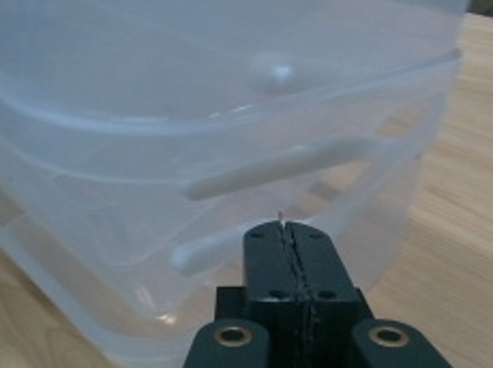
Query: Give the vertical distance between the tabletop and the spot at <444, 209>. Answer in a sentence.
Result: The spot at <444, 209> is 0.0cm above the tabletop.
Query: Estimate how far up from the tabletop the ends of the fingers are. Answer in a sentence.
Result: The tool tip's height over the tabletop is 13.6cm.
